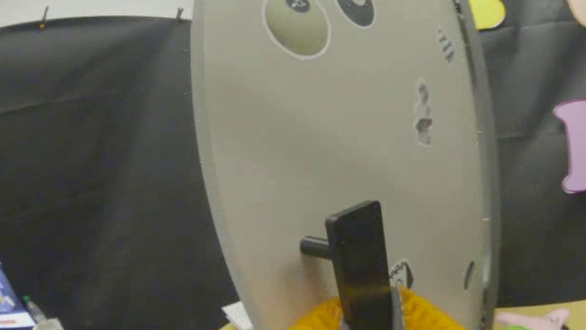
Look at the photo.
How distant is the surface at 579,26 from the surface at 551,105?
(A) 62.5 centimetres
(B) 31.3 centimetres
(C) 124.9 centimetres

B

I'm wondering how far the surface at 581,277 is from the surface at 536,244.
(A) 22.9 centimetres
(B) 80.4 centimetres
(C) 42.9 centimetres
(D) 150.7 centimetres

A

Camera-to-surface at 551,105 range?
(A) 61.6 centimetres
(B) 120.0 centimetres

A

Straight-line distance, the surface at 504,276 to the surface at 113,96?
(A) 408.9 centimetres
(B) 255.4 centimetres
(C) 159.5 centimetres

C

